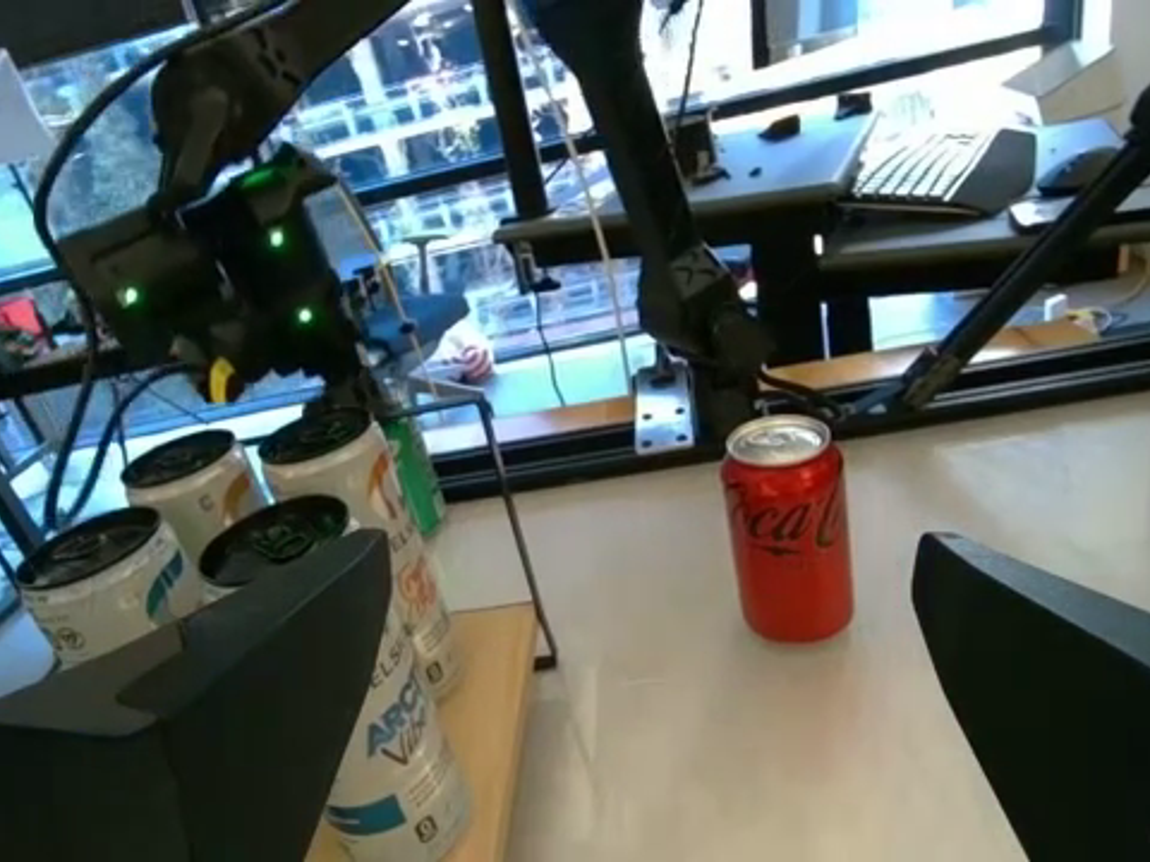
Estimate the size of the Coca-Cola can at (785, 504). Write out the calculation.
Real span ≈ 13.1 cm
Edge pixels: (778, 416), (797, 643)
Span in pixels = √((797 - 778)² + (643 - 416)²) = 228 px
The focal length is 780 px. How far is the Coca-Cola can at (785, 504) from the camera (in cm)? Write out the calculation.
Depth = focal length · real span / span in pixels = 780 · 13.1 / 228 = 44.8 cm
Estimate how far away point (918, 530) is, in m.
0.513
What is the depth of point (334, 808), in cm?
29.4
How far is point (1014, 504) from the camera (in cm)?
51.6
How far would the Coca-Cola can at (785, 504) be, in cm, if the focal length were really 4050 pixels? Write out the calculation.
Depth = focal length · real span / span in pixels = 4050 · 13.1 / 228 = 232.7 cm
